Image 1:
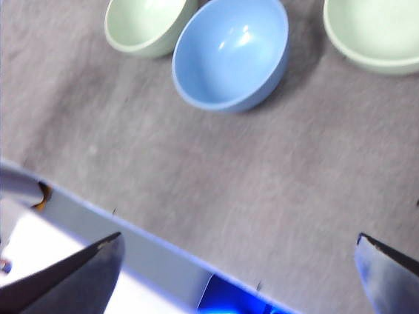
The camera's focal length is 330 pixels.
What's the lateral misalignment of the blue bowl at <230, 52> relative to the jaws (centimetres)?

left 1.4

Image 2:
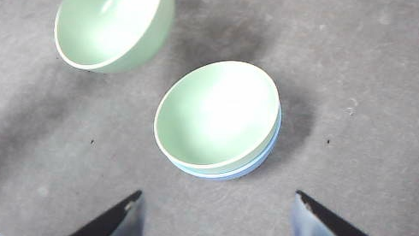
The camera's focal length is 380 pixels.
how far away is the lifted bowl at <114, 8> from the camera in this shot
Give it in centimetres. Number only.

46.3

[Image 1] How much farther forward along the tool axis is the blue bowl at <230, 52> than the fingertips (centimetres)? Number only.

33.7

